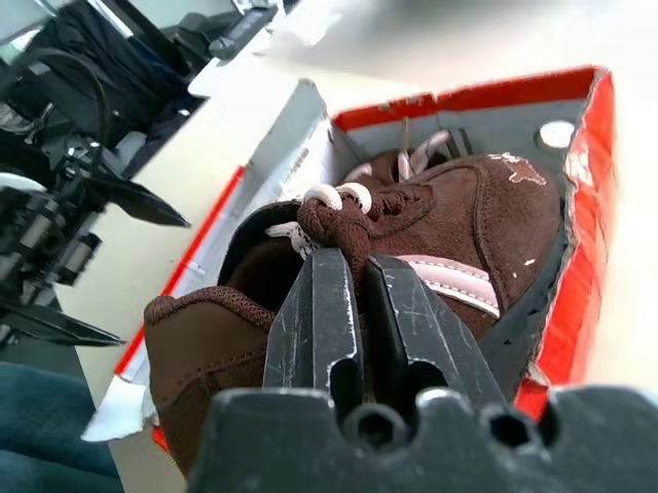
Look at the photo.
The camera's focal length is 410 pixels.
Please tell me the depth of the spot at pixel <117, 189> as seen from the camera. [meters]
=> The spot at pixel <117, 189> sits about 0.246 m away.
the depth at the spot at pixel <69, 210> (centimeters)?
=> Somewhere near 23.1 cm.
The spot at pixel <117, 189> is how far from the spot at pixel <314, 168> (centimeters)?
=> Roughly 12.1 cm in a straight line.
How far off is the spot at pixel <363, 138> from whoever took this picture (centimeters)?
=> It's 25.6 cm away.
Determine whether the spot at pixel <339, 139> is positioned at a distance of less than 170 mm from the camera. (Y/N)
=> N
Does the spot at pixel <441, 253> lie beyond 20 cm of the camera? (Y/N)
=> N
